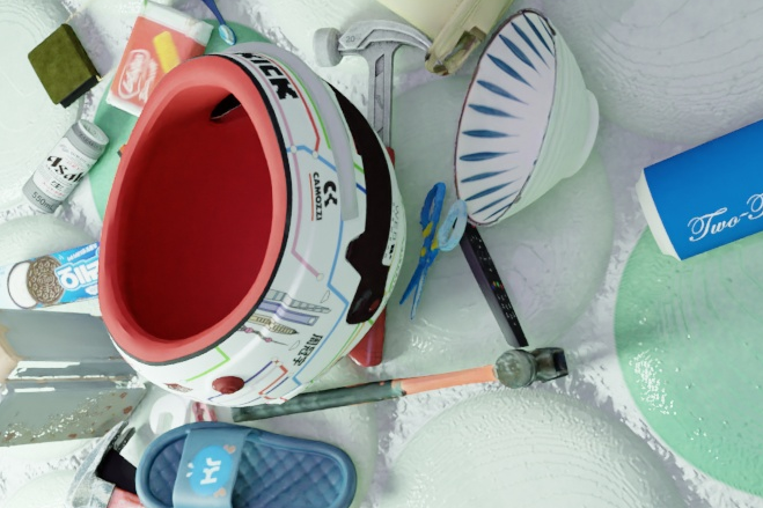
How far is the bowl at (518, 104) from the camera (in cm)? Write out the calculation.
Opposite edges: (516, 12), (515, 215)
Real size across the line of sight ≈ 16.7 cm
Apparent size = √((516 - 515)² + (215 - 12)²) = 203 px
Focal length ≈ 1060 px
Distance from the camera = focal length × real size / apparent size = 1060 × 16.7 / 203 = 87.2 cm
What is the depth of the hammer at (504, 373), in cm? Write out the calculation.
Opposite edges: (233, 421), (564, 356)
Real size across the line of sight ≈ 29.9 cm
Apparent size = √((564 - 233)² + (421 - 356)²) = 337 px
Distance from the camera = focal length × real size / apparent size = 1060 × 29.9 / 337 = 94.0 cm
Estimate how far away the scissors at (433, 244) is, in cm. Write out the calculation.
Opposite edges: (445, 183), (411, 319)
Real size across the line of sight ≈ 12.3 cm
Apparent size = √((445 - 411)² + (319 - 183)²) = 140 px
Distance from the camera = focal length × real size / apparent size = 1060 × 12.3 / 140 = 93.1 cm
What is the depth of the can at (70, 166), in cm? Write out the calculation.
Opposite edges: (98, 126), (33, 208)
Real size across the line of sight ≈ 11.2 cm
Apparent size = √((98 - 33)² + (208 - 126)²) = 105 px
Distance from the camera = focal length × real size / apparent size = 1060 × 11.2 / 105 = 113.1 cm
